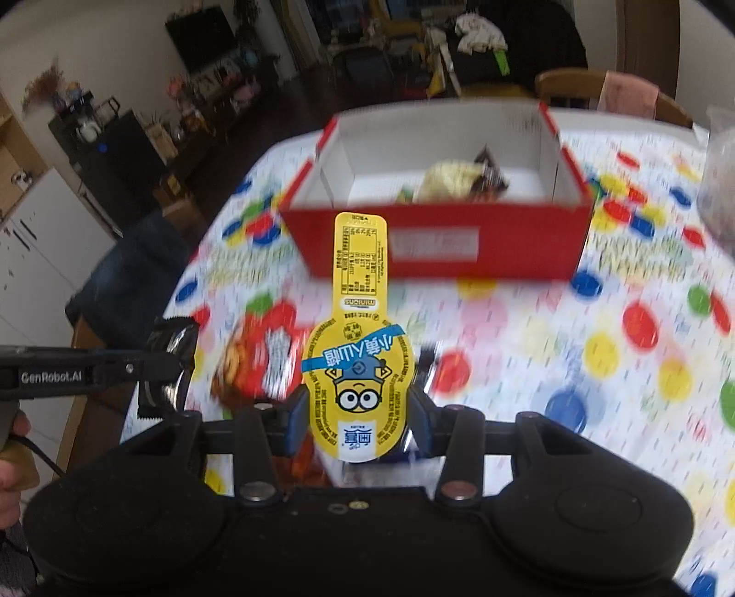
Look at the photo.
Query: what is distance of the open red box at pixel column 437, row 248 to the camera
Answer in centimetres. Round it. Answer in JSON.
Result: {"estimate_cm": 30}
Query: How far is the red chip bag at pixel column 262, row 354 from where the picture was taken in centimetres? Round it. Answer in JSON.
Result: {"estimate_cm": 31}
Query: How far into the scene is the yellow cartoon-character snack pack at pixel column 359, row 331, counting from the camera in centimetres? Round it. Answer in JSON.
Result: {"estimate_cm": 14}
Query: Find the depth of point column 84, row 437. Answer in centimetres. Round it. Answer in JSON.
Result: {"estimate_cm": 131}
